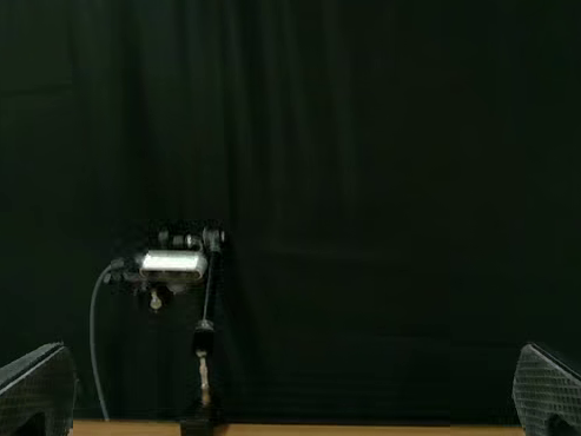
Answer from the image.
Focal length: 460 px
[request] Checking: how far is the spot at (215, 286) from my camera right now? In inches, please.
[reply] Approx. 30.5 inches
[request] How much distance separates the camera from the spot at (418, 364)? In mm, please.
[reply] Approx. 770 millimeters
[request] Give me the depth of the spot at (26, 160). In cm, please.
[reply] Approx. 82.2 centimeters
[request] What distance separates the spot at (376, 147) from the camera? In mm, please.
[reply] Approx. 747 millimeters
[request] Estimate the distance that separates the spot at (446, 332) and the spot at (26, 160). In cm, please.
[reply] Approx. 79.4 centimeters
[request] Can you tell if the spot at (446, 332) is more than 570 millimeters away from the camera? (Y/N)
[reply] Y
